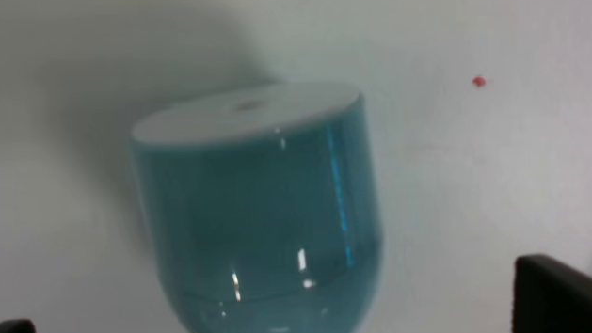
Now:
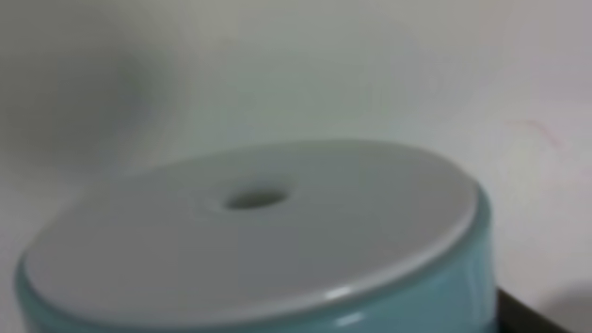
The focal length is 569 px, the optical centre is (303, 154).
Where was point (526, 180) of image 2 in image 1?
out of view
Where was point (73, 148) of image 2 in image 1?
[112, 0]
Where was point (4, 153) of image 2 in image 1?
[33, 4]
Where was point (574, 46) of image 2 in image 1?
out of view
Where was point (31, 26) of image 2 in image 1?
out of view
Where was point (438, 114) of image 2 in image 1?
out of view
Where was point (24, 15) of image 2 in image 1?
out of view
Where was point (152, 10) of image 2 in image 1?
out of view
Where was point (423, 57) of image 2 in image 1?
out of view
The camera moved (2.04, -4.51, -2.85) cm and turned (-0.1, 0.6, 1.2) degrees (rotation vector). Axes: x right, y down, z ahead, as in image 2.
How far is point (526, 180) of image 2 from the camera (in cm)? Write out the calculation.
Same point in image 1: out of view, so can't triangulate
Depth by eye ≈ 22.6 cm
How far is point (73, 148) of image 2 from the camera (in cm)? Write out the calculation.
Same point in image 1: (112, 0)
Lens distortion: small
Corrected for the turn = (112, 0) rotated by (0.1, -0.6, -1.2) degrees = (102, 2)
Shift in y = 2 - 148 = -146 px
Pixels from centre = 2 - 154 = -152 px
Depth = (focal length * move down - pixels from centre * move ahead) / shift = (569 * (-4.51) - (-152) * (-2.85)) / (-146) = (-2566.19 - 433.2) / (-146) = -2999.39 / (-146) = 20.5 cm
